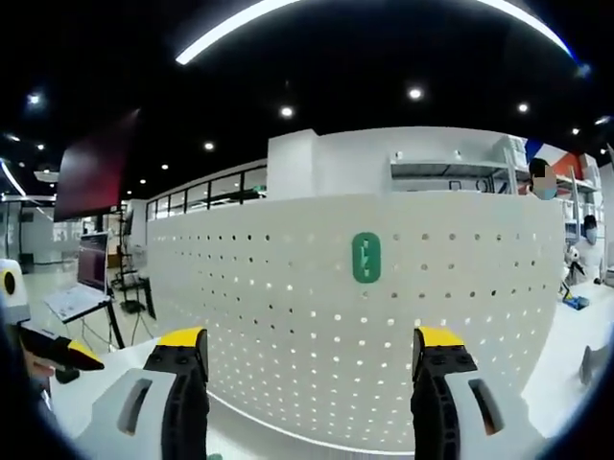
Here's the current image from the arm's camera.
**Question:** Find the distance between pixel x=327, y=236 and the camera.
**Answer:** 0.188 m

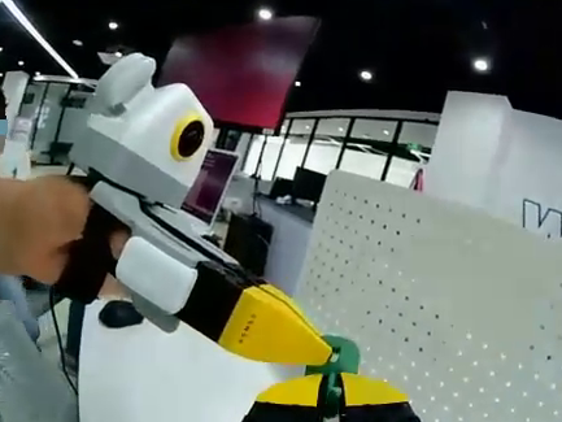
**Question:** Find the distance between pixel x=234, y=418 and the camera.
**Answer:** 0.311 m

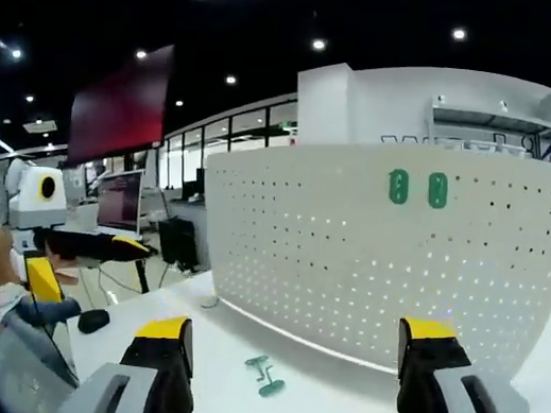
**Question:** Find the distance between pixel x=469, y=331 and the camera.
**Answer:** 0.191 m

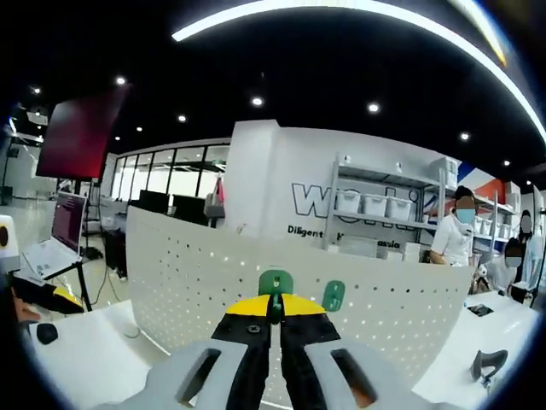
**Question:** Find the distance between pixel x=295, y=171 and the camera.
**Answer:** 2.700 m

